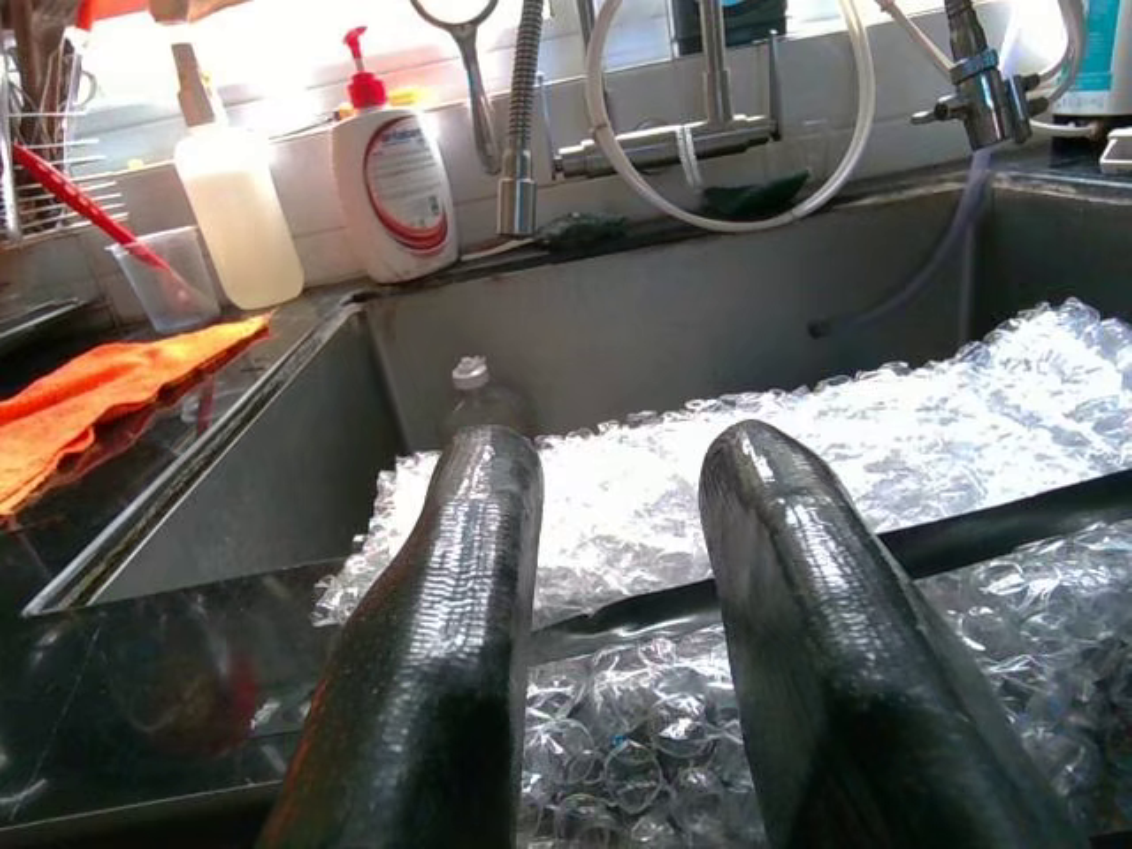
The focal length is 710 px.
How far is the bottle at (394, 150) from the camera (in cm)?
55.4
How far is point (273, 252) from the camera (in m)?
0.589
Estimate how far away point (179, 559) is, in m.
0.279
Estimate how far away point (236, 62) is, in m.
0.631
